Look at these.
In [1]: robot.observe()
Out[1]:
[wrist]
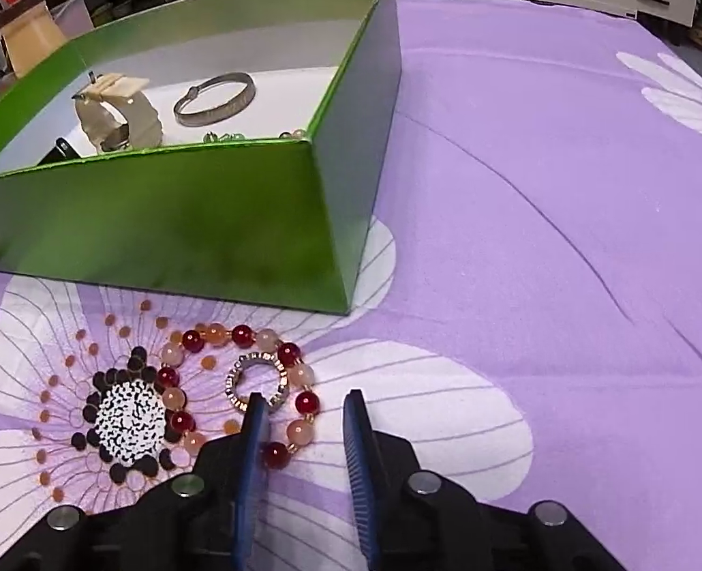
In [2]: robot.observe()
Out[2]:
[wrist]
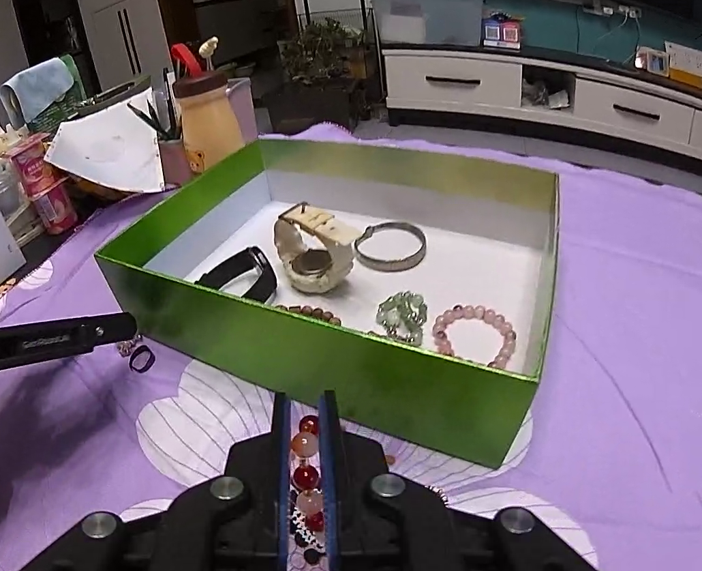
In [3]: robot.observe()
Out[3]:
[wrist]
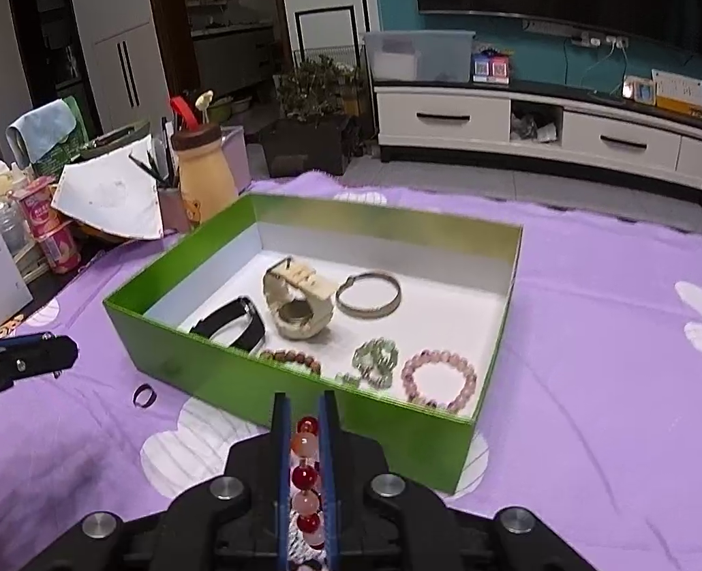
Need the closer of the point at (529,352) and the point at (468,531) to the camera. Comparing the point at (529,352) and the point at (468,531), the smaller distance from the camera belongs to the point at (468,531).
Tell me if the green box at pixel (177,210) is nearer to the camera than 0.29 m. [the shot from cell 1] yes
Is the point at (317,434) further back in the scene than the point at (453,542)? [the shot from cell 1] yes
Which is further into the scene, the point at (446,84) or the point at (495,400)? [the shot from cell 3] When the point at (446,84) and the point at (495,400) are compared by camera distance, the farther is the point at (446,84).
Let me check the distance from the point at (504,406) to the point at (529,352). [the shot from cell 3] The estimated distance from the point at (529,352) to the point at (504,406) is 0.062 m.
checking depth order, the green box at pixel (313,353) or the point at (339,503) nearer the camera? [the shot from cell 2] Of the two, the green box at pixel (313,353) and the point at (339,503), the one nearest the camera is the point at (339,503).
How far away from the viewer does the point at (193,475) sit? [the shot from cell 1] The estimated depth of the point at (193,475) from the camera is 0.076 m.
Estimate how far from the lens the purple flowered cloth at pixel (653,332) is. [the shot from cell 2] From the lens, the purple flowered cloth at pixel (653,332) is about 0.250 m away.
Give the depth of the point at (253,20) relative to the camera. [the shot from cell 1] The z-distance from the camera to the point at (253,20) is 0.245 m.
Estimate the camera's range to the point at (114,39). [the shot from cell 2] Seen from the camera, the point at (114,39) lies at a depth of 2.206 m.
